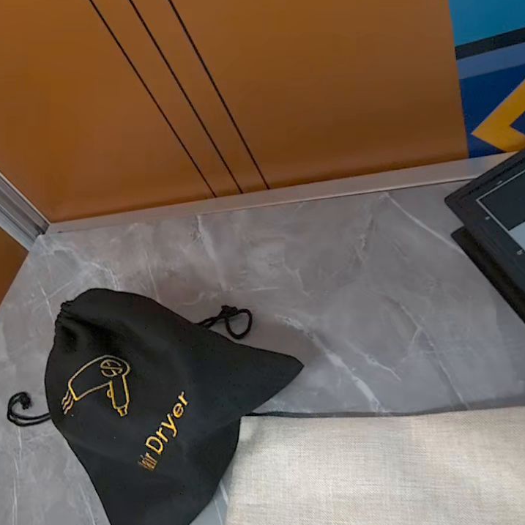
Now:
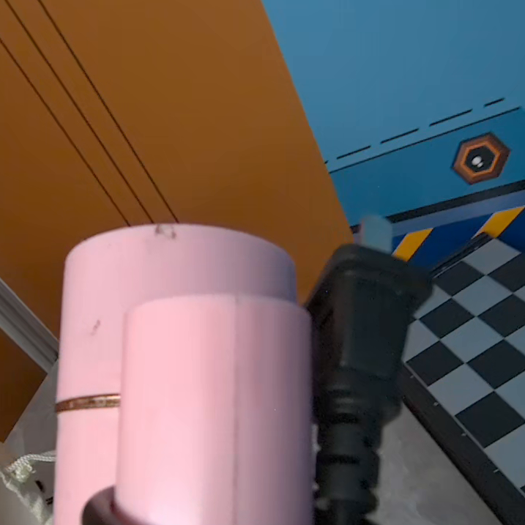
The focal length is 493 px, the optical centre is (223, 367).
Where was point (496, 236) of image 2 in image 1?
out of view
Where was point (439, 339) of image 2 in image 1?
out of view
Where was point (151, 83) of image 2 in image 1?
out of view
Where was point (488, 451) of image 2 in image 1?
out of view
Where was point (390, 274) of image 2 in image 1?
moved
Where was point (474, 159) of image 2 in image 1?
out of view
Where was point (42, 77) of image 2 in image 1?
out of view
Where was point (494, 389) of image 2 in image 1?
out of view
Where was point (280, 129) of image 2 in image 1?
out of view
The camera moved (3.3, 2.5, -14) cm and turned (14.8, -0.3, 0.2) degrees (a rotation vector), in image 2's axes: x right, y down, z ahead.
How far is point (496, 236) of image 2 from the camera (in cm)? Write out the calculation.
Match in image 1: out of view, so can't triangulate
Depth: about 49.9 cm
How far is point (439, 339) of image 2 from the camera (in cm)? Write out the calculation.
Match in image 1: out of view, so can't triangulate
Depth: about 43.7 cm
